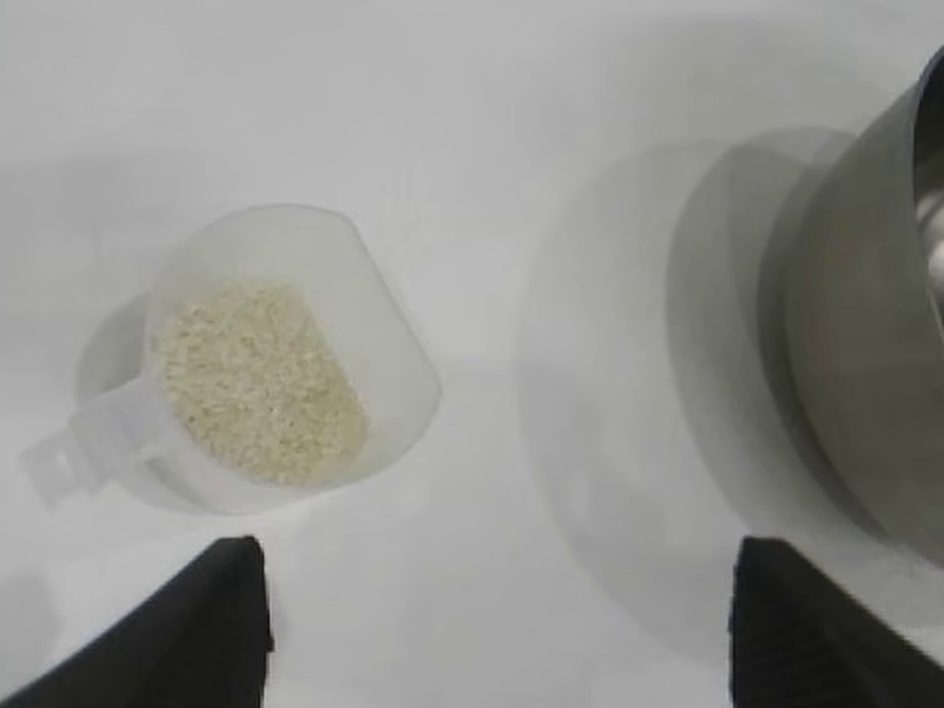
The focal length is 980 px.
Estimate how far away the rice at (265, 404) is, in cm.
26.3
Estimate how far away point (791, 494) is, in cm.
38.4
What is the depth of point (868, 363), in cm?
31.4
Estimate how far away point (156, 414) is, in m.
0.208
